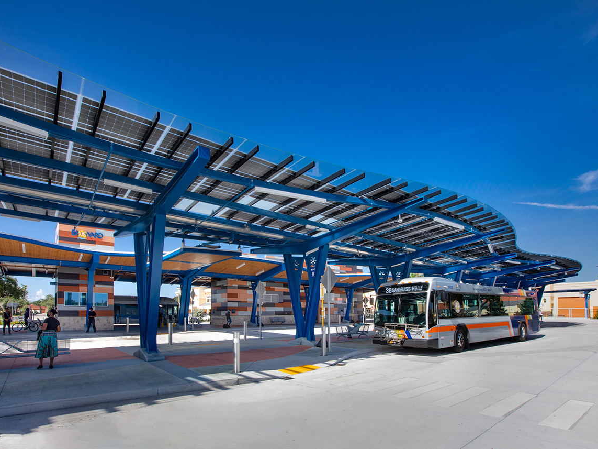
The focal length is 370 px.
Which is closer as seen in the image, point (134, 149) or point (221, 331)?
point (134, 149)

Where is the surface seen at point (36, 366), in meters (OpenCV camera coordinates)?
(-8.30, 4.49, 11.79)

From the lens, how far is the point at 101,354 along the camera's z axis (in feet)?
47.8

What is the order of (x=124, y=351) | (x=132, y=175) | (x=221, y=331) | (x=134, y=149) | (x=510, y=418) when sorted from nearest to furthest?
(x=510, y=418) < (x=134, y=149) < (x=132, y=175) < (x=124, y=351) < (x=221, y=331)

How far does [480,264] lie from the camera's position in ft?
101

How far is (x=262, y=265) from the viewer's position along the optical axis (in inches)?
1410

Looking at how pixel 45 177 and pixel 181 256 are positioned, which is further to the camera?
pixel 181 256

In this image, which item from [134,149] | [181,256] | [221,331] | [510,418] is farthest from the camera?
[221,331]

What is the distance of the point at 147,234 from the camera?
14746 millimetres

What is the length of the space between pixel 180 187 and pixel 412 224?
40.0ft

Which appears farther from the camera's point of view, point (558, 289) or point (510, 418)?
point (558, 289)

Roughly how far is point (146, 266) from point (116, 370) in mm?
5767

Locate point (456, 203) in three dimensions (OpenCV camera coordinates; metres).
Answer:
(6.90, -0.92, 16.08)

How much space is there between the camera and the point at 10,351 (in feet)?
44.6

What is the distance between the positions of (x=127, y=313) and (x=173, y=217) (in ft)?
83.1

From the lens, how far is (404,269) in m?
26.0

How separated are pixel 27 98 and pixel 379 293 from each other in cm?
1503

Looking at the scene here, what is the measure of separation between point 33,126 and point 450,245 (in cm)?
2161

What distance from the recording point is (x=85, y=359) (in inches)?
520

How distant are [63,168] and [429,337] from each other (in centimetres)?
1401

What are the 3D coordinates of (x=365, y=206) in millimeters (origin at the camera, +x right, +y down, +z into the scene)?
(2812, -768, 15455)

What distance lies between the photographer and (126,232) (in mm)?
15988

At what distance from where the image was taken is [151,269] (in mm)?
12986
